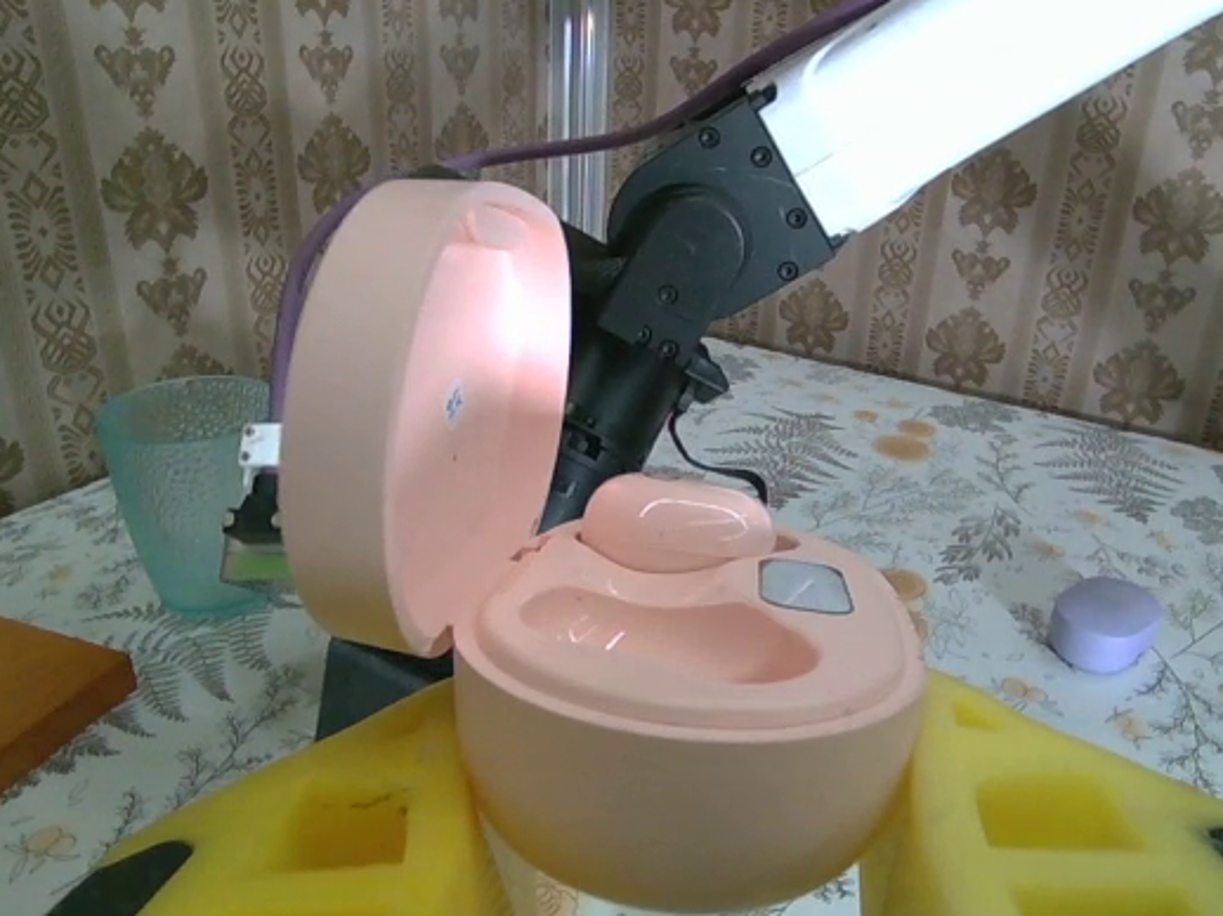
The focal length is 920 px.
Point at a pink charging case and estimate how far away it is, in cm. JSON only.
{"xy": [669, 671], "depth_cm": 7.1}
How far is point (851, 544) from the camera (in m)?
0.529
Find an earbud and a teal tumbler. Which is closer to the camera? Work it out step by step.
Earbud: at (643, 522), depth: about 8.9 cm
Teal tumbler: at (161, 466), depth: about 38.2 cm
Compare the depths: 8.9 < 38.2
Closer to the camera: earbud
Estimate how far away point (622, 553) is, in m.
0.089
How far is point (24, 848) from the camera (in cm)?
30.9
